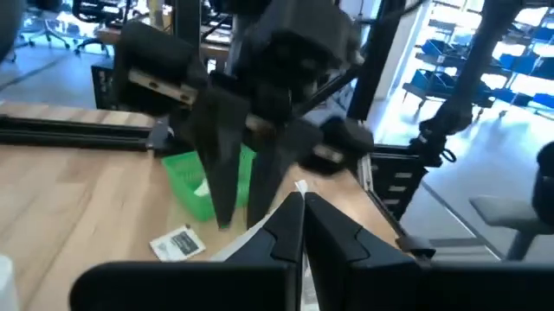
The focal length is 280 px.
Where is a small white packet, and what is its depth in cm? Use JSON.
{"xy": [179, 244], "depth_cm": 37.3}
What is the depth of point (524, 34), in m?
3.713
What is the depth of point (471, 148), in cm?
326.4
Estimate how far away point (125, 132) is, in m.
0.581
